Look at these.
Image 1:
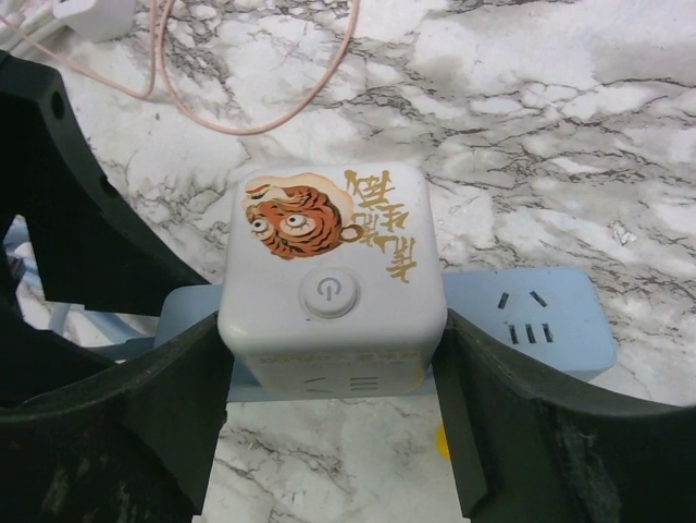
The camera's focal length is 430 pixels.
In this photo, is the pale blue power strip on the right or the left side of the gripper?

right

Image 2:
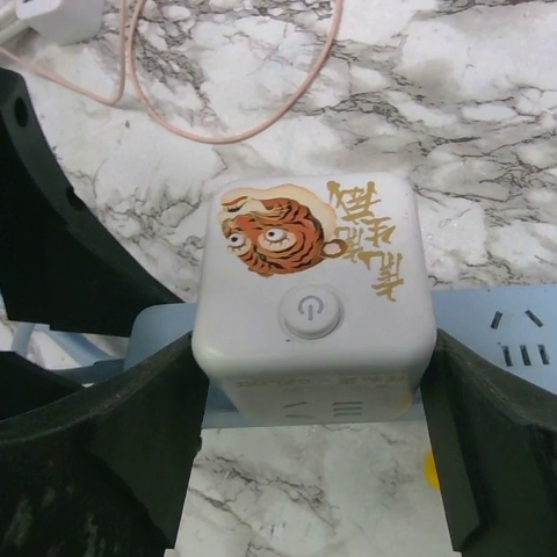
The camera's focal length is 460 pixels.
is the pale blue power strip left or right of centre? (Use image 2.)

right

